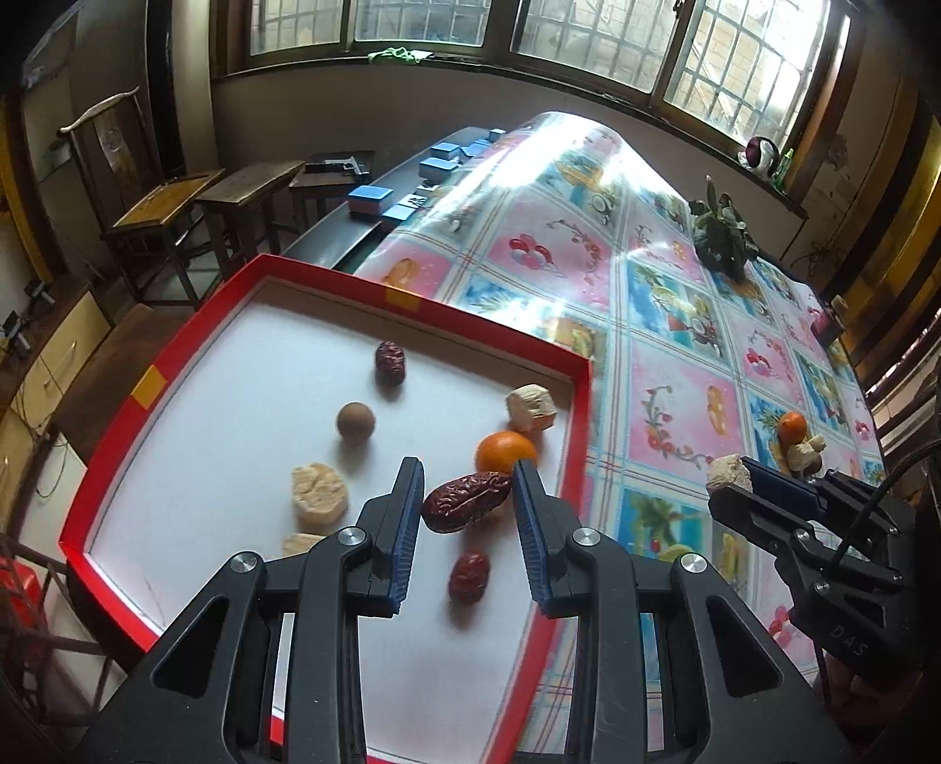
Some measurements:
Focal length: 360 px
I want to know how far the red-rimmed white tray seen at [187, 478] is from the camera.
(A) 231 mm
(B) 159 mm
(B)
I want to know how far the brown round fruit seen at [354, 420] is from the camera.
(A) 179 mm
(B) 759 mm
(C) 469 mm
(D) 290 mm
(A)
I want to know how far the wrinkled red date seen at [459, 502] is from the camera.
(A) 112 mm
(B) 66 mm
(A)
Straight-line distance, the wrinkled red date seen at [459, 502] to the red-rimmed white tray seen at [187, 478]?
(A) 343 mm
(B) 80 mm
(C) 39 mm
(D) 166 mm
(D)
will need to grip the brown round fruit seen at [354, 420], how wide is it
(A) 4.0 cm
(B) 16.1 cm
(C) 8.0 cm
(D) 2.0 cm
(D)
